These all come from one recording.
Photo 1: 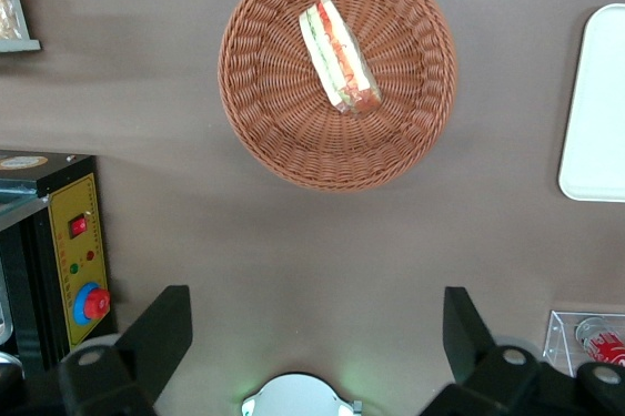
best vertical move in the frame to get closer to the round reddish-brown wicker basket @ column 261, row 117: up
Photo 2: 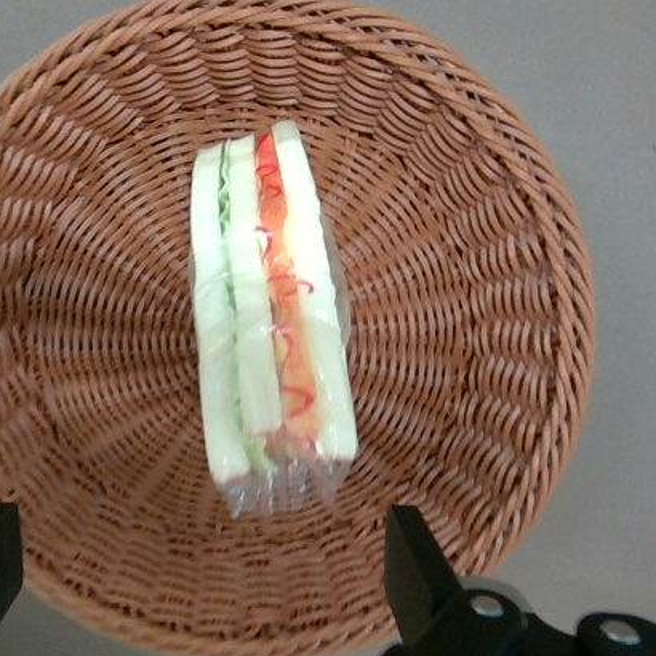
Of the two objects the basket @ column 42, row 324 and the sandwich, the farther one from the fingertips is the basket.
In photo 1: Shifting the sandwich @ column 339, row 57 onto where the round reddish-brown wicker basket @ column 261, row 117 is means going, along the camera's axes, 11cm left, 6cm down and 10cm forward.
